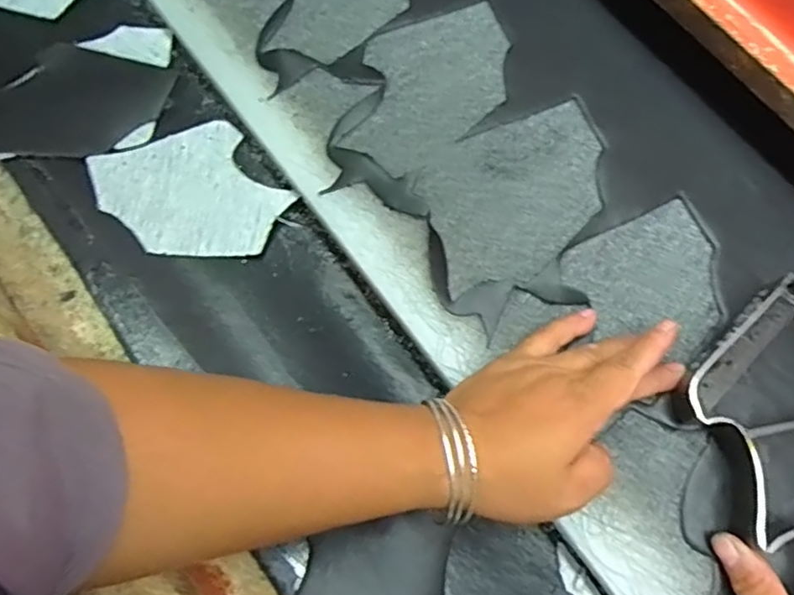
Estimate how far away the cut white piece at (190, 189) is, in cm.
43.4
